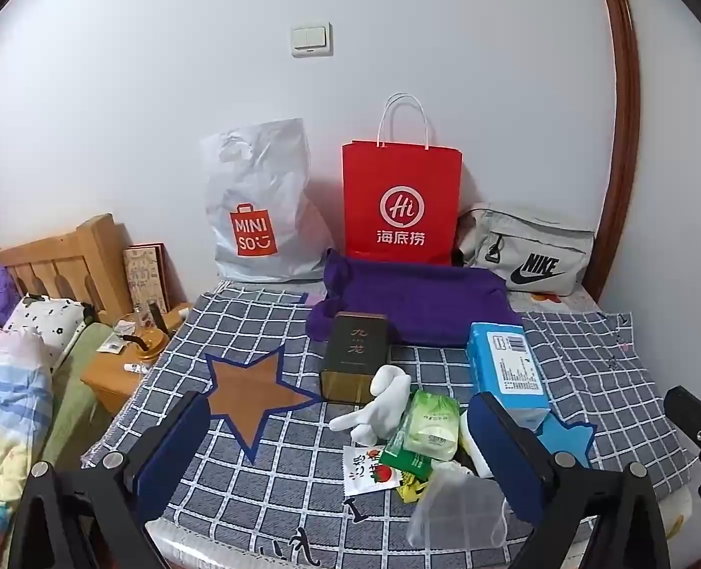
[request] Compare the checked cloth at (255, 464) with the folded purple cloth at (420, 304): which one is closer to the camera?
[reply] The checked cloth
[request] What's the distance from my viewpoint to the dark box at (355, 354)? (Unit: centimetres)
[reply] 36.9 cm
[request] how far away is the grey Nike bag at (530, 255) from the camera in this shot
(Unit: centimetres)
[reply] 57.2 cm
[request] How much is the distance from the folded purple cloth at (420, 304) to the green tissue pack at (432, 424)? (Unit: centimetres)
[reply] 29.9 cm
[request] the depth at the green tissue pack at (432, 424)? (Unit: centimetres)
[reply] 28.4 cm
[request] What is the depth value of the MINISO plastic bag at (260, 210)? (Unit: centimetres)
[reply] 51.2 cm
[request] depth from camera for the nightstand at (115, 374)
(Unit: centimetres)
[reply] 58.7 cm
